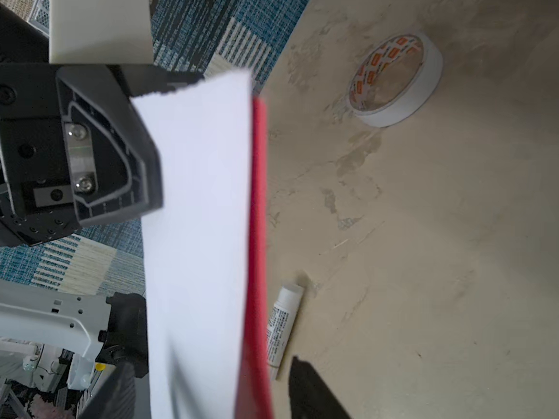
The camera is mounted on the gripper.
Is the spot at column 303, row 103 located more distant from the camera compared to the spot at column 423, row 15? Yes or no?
Yes.
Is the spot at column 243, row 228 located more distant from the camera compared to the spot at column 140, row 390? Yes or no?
No.
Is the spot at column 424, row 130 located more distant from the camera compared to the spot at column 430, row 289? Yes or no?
Yes.
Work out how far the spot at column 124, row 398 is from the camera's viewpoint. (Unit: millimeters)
77
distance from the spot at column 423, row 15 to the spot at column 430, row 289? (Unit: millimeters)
276
